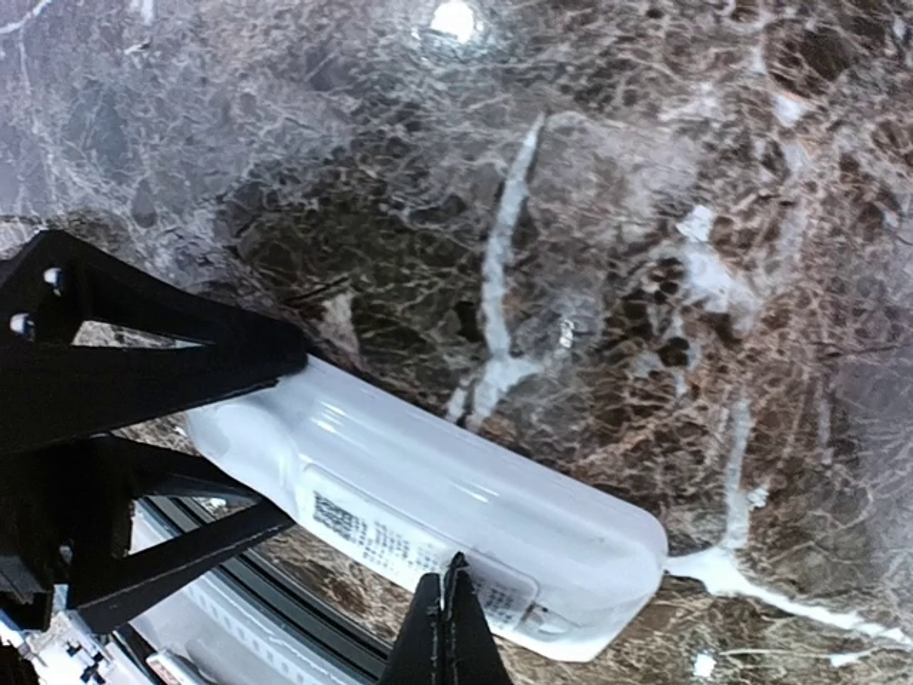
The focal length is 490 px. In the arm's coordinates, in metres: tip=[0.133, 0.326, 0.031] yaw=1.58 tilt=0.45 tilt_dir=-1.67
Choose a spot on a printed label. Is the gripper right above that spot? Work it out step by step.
Printed label: at (394, 545)
Going straight down, the gripper lands at: (488, 521)
Gap right in the image ≈ -0.013 m
Gap up in the image ≈ 0.006 m (as if seen from straight overhead; perspective puts the point's pixel below the landing spot)
Image right, in the arm's axes = (cos(yaw), sin(yaw)) = (cos(1.58), sin(1.58)) = (-0.009, 1.000)
Image up, in the arm's axes = (-sin(yaw), cos(yaw)) = (-1.000, -0.009)
Move = gap right * image right + gap up * image up = -0.013 * (-0.009, 1.000) + 0.006 * (-1.000, -0.009) = (-0.006, -0.013) m
New position = tip + move = (0.133, 0.326) + (-0.006, -0.013) = (0.127, 0.313) m
Distance to move = sqrt((-0.006)^2 + (-0.013)^2) = 0.014 m
Lined up (within 0.02 m)? 0.014 < 0.02, so yes
